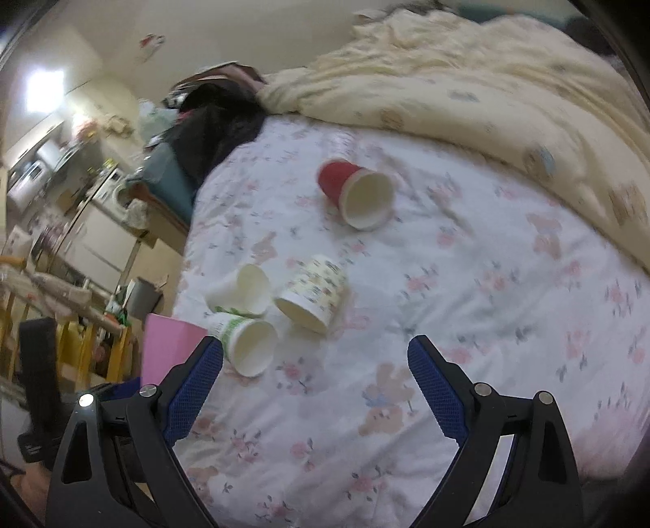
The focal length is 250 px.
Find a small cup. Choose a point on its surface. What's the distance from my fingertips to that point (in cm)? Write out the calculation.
Where the fingertips would meet: at (316, 339), depth: about 12.9 cm
Small cup: at (310, 299), depth: about 25.8 cm
Forward = object depth - fingertip depth = 25.8 - 12.9 = 12.9 cm
Right of the fingertips: about -0.6 cm
Down from the fingertips: about -0.6 cm
Total distance = sqrt(forward^2 + right^2 + down^2) = sqrt(12.9^2 + (-0.6)^2 + (-0.6)^2) = 12.9 cm
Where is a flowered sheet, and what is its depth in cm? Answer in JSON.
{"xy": [479, 262], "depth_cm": 24.2}
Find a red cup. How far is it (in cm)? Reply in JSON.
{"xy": [362, 193], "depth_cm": 32.1}
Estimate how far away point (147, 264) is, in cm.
187.9
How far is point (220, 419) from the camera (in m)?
0.278
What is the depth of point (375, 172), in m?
0.305
